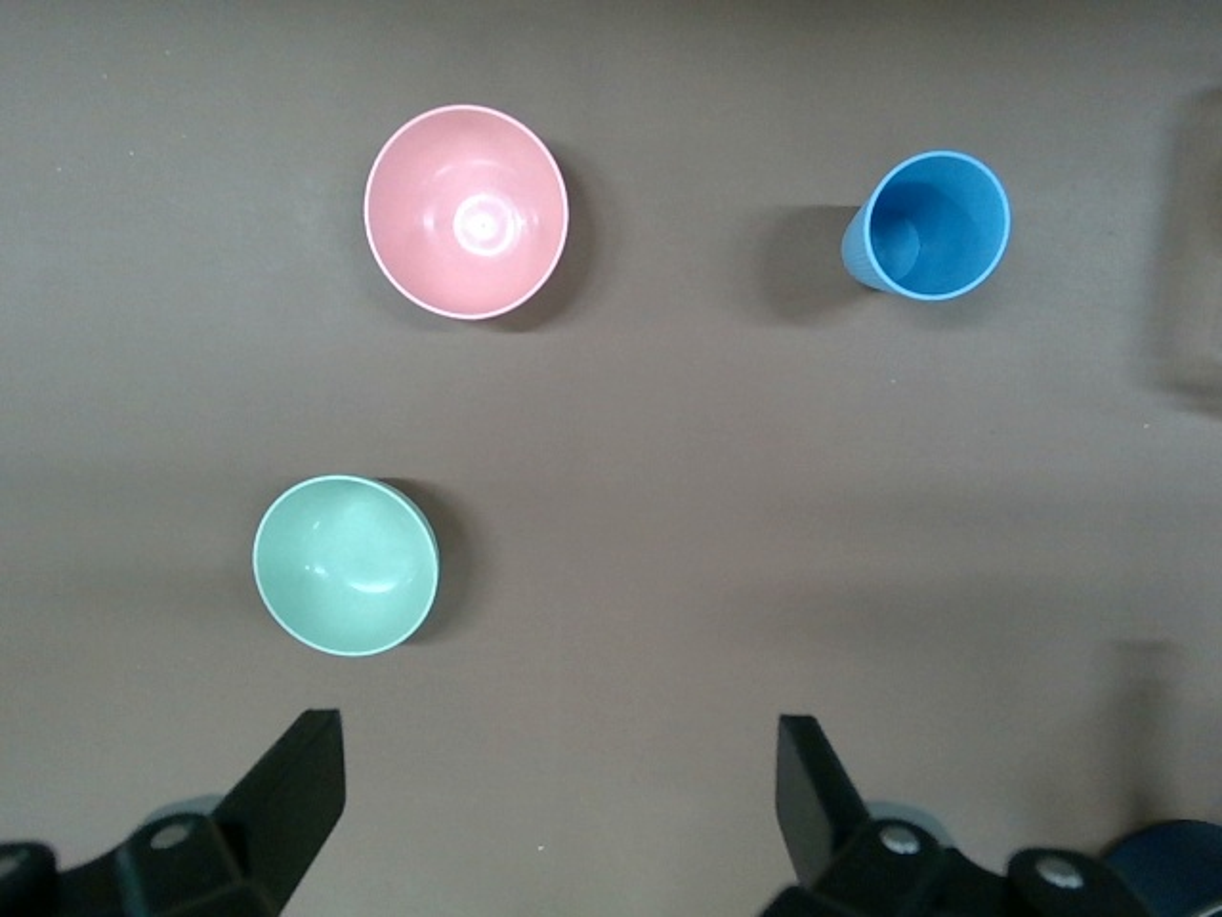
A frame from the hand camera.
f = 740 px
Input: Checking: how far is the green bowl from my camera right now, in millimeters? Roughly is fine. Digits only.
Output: 579
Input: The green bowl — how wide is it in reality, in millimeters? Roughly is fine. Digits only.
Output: 132
